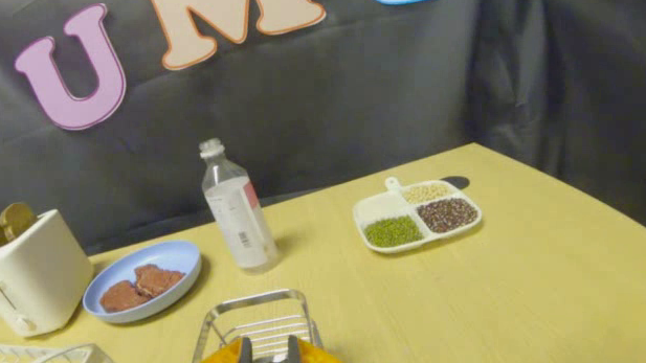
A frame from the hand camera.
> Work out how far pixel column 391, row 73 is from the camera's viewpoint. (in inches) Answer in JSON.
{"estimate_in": 28.4}
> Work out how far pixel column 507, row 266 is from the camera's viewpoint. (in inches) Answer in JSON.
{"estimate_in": 12.8}
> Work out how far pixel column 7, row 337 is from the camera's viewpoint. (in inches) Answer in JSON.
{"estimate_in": 14.4}
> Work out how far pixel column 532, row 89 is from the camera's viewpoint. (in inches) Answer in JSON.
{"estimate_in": 29.3}
